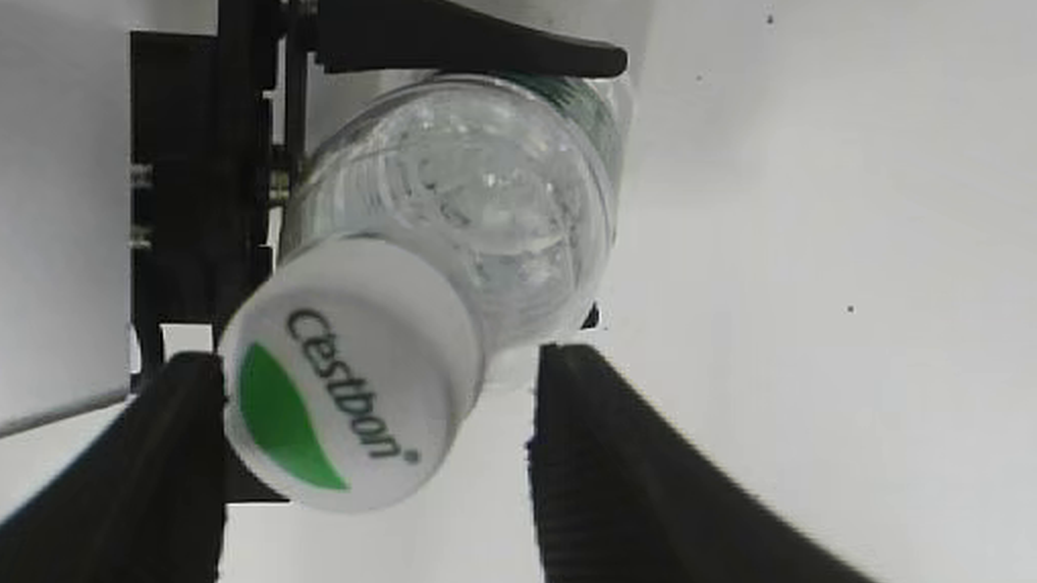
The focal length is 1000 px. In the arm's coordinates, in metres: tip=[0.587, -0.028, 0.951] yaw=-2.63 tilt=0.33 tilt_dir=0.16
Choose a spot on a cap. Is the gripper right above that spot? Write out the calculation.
Cap: at (349, 394)
Going straight down, the gripper lands at: (381, 419)
Gap right in the picture ~ -0.002 m
Gap up in the picture ~ 0.005 m
Picture right, in the arm's axes = (cos(yaw), sin(yaw)) = (cos(-2.63), sin(-2.63)) = (-0.872, -0.490)
Picture up, in the arm's axes = (-sin(yaw), cos(yaw)) = (0.490, -0.872)
Move = gap right * picture right + gap up * picture up = -0.002 * (-0.872, -0.490) + 0.005 * (0.490, -0.872) = (0.004, -0.003) m
Target = tip + move = (0.587, -0.028) + (0.004, -0.003) = (0.591, -0.031) m
Length of the move = sqrt(0.004**2 + (-0.003)**2) = 0.005 m
Lined up (within 0.02 m)? 0.005 < 0.02, so yes
